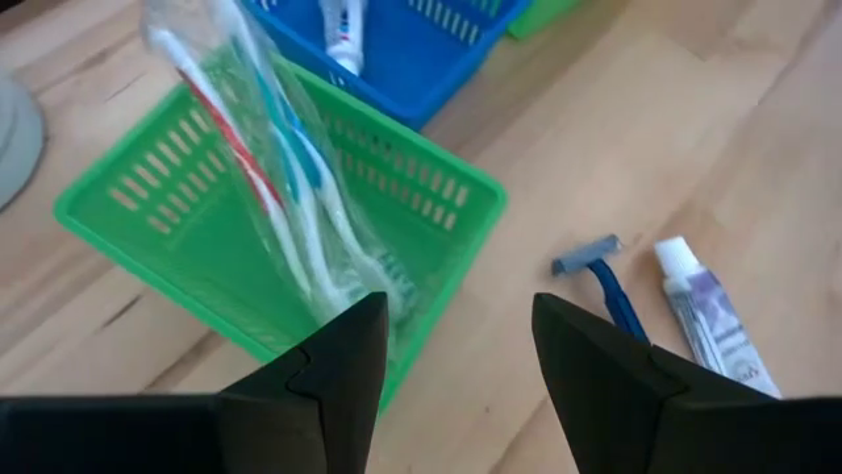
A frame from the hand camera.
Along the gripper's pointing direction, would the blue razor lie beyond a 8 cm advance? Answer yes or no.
yes
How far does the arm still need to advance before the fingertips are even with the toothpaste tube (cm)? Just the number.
9.7
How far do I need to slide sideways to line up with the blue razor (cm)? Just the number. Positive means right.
8.0
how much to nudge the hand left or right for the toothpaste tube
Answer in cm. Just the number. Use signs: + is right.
13.4
